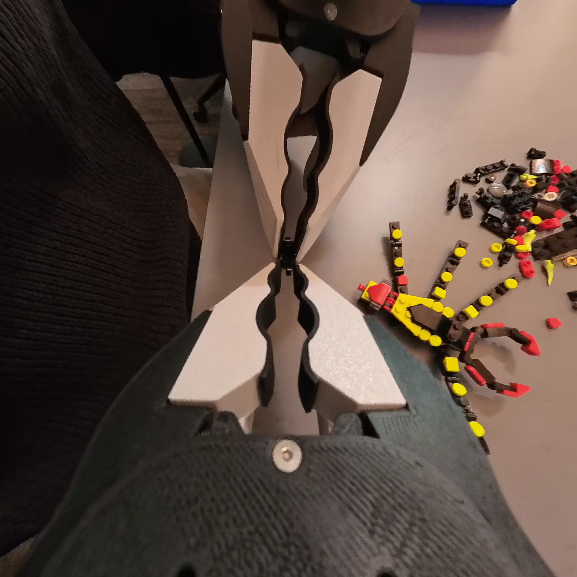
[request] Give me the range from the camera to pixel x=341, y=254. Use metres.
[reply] Maybe 0.220 metres.
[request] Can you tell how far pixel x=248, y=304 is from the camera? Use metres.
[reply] About 0.099 metres from the camera.
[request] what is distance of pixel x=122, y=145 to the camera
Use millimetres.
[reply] Maybe 209 millimetres.
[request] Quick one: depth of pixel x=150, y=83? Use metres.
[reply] Somewhere near 1.278 metres.
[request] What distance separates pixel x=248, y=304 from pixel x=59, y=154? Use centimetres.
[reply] Around 17.2 centimetres.
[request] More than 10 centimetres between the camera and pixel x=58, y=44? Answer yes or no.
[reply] yes
